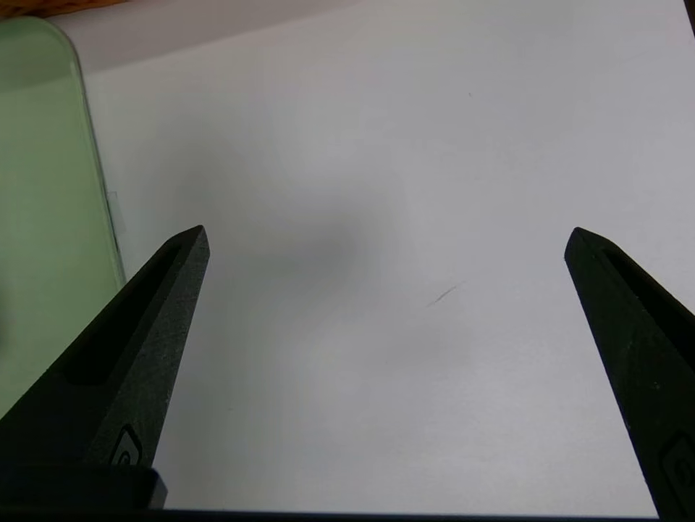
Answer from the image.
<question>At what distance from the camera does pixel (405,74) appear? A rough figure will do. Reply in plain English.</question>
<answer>It's about 32 centimeters away.</answer>
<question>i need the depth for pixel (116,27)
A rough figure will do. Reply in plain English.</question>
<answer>The camera is 32 centimeters from pixel (116,27).</answer>
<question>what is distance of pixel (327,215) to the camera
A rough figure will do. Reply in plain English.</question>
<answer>Approximately 31 centimeters.</answer>
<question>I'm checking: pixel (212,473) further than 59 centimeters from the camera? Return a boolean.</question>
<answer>False</answer>
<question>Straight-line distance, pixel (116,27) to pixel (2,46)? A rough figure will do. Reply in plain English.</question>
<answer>Roughly 8 centimeters in a straight line.</answer>
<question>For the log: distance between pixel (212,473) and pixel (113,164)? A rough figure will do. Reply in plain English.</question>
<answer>The distance is about 21 centimeters.</answer>
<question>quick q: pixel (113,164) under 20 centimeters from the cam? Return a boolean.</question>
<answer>False</answer>
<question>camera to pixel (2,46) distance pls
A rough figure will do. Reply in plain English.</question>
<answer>Pixel (2,46) sits about 32 centimeters away.</answer>
